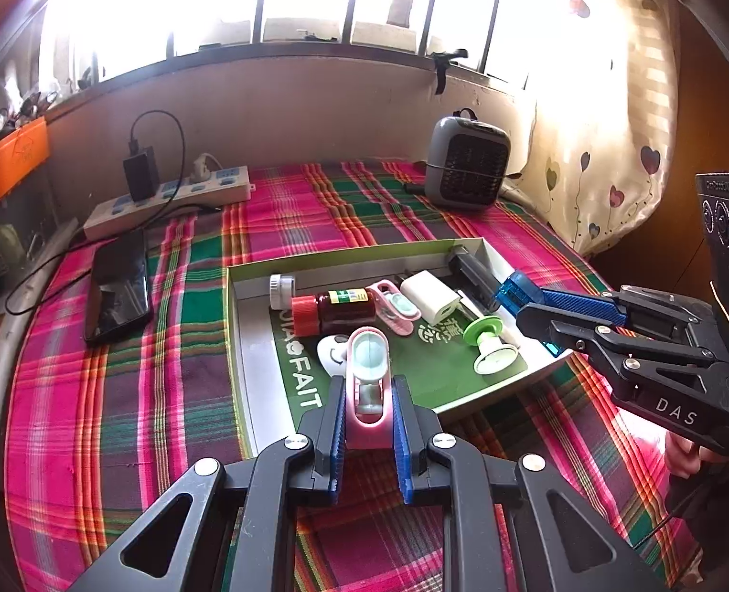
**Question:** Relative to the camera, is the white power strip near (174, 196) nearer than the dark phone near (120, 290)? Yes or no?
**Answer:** No

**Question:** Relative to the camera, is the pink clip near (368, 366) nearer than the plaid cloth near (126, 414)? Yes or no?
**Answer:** Yes

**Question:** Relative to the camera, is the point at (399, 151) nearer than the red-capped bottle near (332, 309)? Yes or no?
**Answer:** No

